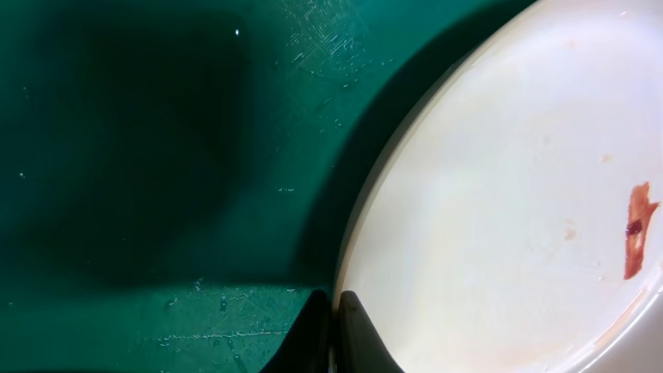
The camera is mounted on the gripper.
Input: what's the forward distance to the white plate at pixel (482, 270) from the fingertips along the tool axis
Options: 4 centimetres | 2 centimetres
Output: 2 centimetres
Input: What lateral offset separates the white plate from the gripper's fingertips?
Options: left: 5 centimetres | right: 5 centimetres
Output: right: 5 centimetres
